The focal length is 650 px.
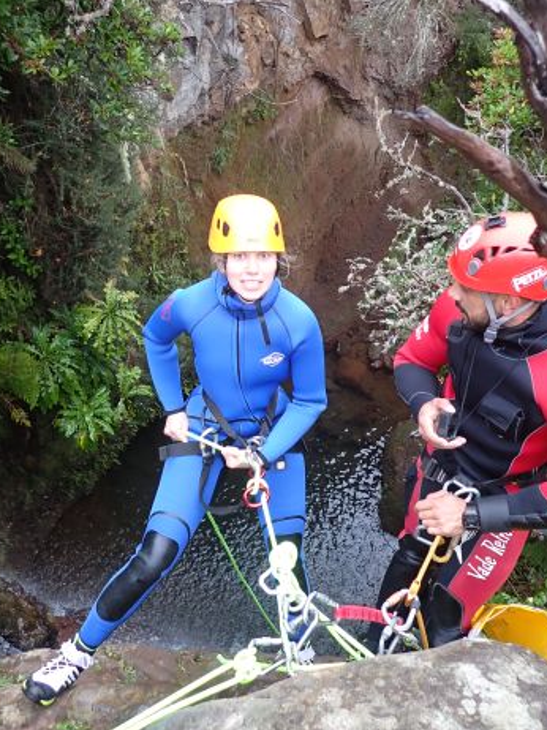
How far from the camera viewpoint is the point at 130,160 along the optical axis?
700cm

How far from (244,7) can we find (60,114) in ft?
15.2

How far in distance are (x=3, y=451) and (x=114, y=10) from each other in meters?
3.95

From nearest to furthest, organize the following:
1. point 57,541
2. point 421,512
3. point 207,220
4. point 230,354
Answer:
point 421,512
point 230,354
point 57,541
point 207,220

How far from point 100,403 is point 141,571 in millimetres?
3165

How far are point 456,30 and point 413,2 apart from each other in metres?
1.22

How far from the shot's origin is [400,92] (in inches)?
453

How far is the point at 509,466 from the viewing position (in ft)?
9.56

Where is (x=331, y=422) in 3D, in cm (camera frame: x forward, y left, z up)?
(863, -77, -76)

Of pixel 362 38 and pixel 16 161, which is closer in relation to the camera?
pixel 16 161

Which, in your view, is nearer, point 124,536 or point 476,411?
point 476,411

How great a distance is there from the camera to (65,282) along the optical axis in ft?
20.2

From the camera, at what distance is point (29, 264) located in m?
5.93

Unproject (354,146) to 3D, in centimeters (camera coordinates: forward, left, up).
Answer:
(1129, -143, 385)

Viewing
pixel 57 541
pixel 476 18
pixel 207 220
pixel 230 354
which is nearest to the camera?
pixel 230 354

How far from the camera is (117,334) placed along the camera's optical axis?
6.14 meters

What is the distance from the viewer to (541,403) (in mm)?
2553

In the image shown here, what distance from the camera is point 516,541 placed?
3211 mm

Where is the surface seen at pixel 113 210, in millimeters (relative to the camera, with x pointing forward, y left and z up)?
(6191, 1513, 1460)

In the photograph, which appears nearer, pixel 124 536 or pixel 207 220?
pixel 124 536

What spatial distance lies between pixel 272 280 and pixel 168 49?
11.2 ft

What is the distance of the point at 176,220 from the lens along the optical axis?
8560mm

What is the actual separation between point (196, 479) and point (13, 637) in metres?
2.65
